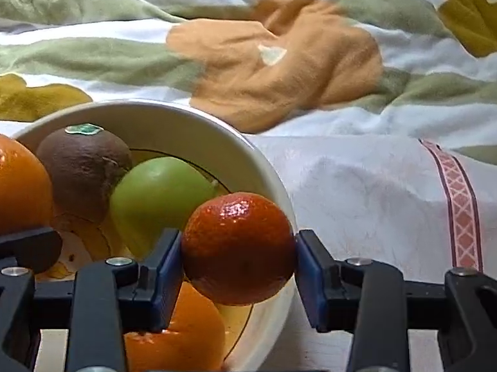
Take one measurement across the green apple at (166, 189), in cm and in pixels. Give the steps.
True span ≈ 4.9 cm
Endpoints: (117, 234), (193, 166)
Span in the image = √((193 - 117)² + (234 - 166)²) = 102 px
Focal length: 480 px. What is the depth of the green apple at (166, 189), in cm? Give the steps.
Distance from the camera = focal length × true span / span in the image = 480 × 4.9 / 102 = 23.1 cm
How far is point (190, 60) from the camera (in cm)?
60.3
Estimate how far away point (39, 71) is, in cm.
64.9
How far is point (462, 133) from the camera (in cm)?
48.5
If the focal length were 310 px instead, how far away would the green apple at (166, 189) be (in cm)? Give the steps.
Distance from the camera = focal length × true span / span in the image = 310 × 4.9 / 102 = 14.9 cm
